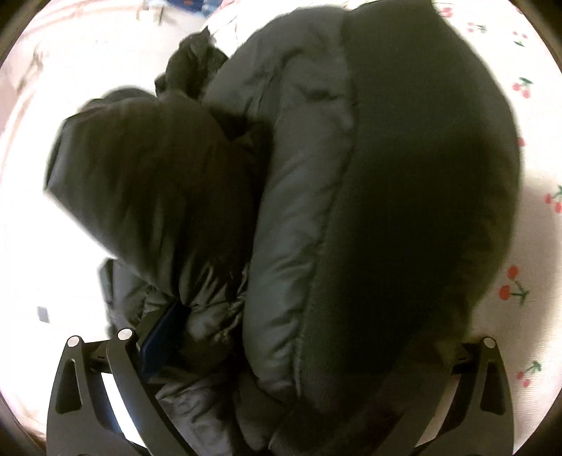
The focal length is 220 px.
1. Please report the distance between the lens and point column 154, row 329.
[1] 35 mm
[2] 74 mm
[2]
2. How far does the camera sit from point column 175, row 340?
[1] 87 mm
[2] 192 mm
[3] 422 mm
[1]
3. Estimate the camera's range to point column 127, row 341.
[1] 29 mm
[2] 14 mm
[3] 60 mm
[3]
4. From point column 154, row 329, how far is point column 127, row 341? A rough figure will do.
15 mm
